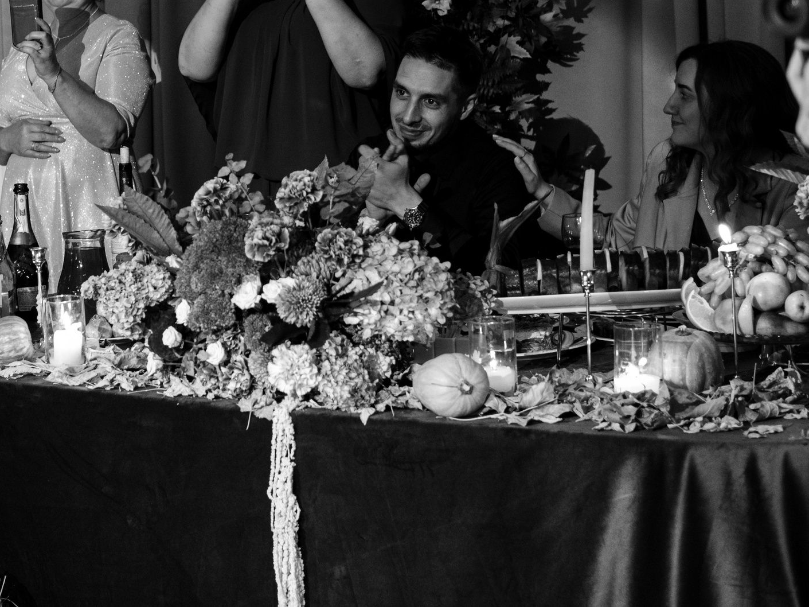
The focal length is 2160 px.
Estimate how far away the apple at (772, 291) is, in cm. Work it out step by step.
Edge pixels: (748, 291), (790, 291)
Physical size ≈ 7.1 cm
Size in the image = 790 - 748 = 42 px
Depth = focal length × physical size / size in the image = 2160 × 7.1 / 42 = 365.1 cm
